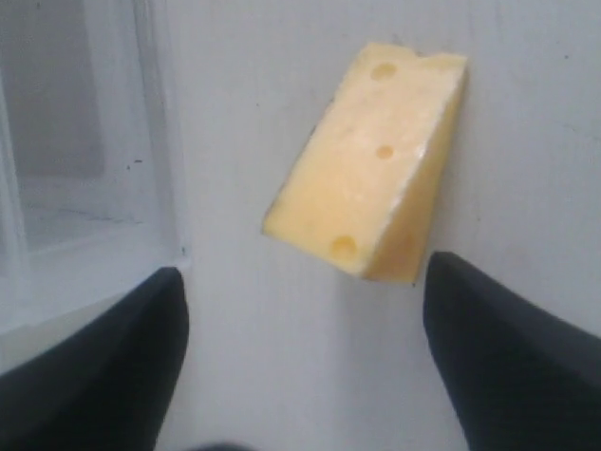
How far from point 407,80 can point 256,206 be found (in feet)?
0.289

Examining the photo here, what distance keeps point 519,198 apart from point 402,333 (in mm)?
61

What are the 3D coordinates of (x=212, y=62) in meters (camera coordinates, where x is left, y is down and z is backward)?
(0.038, -0.070, -0.197)

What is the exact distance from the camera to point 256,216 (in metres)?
0.196

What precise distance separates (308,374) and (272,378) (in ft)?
0.067

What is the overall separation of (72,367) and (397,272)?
0.269 ft

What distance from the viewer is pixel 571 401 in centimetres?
6.4

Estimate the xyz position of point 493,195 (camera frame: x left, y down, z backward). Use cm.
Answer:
(-5.7, -0.9, -13.9)

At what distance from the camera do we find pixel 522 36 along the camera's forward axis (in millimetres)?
127

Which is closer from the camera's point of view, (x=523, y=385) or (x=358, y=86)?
(x=523, y=385)

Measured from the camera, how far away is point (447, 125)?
12.7 cm

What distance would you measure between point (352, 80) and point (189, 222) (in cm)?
11.8

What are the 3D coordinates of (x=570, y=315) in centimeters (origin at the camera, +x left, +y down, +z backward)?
(-7.5, 2.5, -13.3)

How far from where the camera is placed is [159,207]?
219mm

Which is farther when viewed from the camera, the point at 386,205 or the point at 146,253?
the point at 146,253

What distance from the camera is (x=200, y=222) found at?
0.218 m

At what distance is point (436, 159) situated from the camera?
0.411ft

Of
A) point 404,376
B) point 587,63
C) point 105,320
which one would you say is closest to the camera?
point 105,320

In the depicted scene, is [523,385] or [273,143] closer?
[523,385]

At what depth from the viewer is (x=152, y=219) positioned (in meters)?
0.217

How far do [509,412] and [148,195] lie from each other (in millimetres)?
180

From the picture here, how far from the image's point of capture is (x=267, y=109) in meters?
0.184

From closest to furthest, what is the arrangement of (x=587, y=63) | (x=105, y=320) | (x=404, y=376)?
(x=105, y=320) → (x=587, y=63) → (x=404, y=376)
